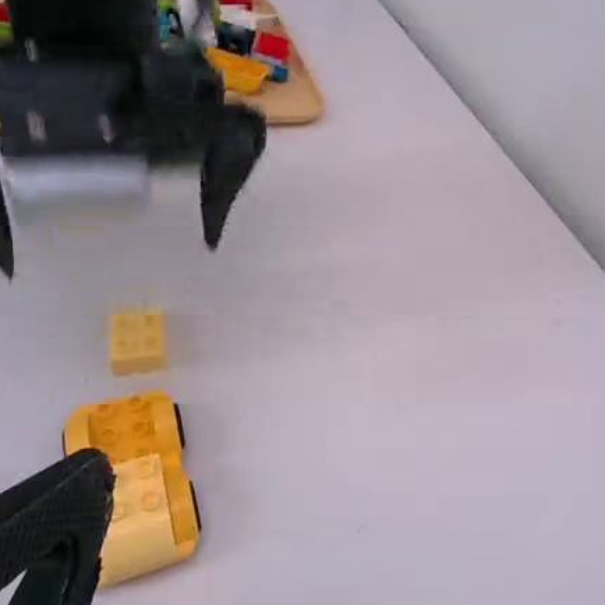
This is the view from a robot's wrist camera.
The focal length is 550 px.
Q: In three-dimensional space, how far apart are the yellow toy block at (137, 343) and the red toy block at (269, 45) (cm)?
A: approximately 38.7cm
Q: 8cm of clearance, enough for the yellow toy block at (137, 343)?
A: yes
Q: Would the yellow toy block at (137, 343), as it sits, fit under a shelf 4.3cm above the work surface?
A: yes
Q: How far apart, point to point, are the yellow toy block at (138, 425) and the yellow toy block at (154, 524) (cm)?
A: approximately 6.1cm
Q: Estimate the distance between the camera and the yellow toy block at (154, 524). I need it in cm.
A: approximately 25.9cm
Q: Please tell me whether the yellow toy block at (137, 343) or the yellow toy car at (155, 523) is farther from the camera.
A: the yellow toy block
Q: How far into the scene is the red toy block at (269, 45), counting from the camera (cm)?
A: approximately 59.1cm
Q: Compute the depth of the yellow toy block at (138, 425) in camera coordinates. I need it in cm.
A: approximately 30.1cm
